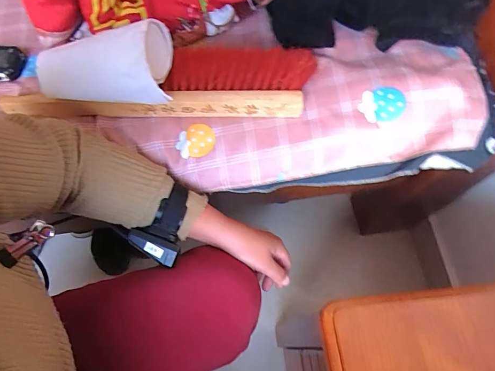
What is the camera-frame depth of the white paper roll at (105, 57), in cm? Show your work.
Edges: (36, 60), (173, 60)
Physical size across the view ≈ 16.3 cm
Size in pixels = 173 - 36 = 137 px
Focal length ≈ 340 px
Distance from the camera = focal length * physical size / size in pixels = 340 * 16.3 / 137 = 40.5 cm
